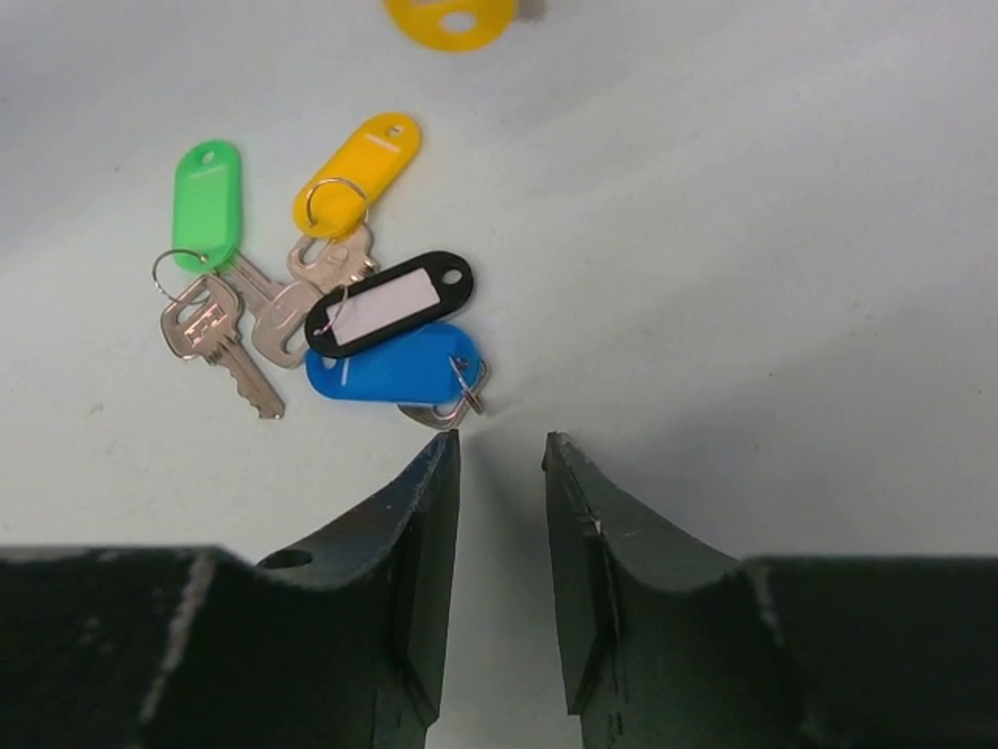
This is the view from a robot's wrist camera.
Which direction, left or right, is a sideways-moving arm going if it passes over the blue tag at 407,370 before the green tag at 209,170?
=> Left.
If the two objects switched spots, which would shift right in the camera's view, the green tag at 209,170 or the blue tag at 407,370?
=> The green tag.
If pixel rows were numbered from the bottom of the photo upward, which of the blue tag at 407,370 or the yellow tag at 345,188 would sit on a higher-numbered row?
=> The yellow tag.
